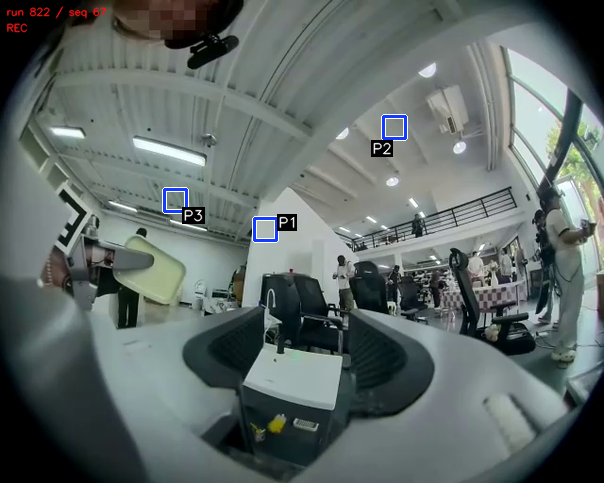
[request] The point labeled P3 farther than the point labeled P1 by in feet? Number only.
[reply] 1.4
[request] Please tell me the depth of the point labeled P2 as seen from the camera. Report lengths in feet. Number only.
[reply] 11.7
